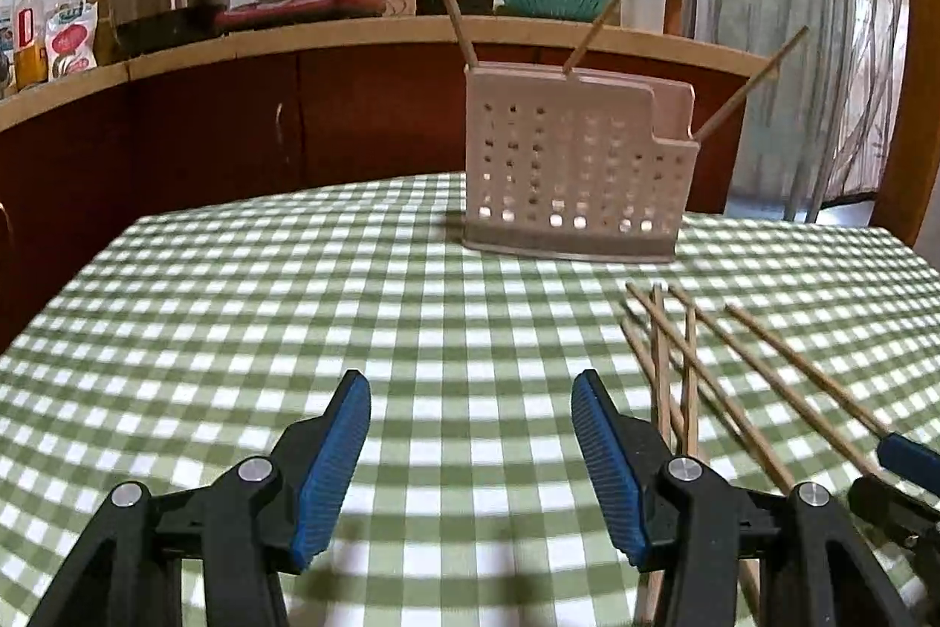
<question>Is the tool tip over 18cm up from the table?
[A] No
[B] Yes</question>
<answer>A</answer>
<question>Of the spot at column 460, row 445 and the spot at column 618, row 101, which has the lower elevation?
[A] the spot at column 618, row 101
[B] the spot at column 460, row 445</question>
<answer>B</answer>
